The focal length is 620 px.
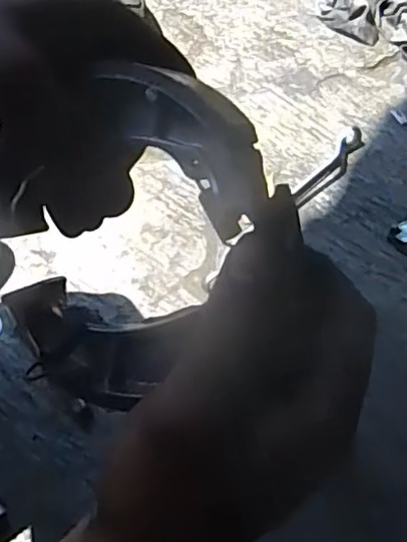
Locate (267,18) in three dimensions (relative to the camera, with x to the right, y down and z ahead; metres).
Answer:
(0.086, -0.342, 0.794)

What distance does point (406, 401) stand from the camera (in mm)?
512

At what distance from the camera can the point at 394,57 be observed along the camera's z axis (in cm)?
72.9

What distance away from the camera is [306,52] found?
75.2 cm

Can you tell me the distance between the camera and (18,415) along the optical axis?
0.558 m

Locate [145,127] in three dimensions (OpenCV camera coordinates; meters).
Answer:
(-0.021, -0.053, 0.224)

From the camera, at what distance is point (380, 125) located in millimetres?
673

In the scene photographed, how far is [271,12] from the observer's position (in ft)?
2.622

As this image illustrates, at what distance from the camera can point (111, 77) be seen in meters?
0.210

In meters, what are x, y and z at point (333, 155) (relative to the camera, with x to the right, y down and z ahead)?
(0.140, -0.125, 0.647)

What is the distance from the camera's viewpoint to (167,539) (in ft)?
0.770

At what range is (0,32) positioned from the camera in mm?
194
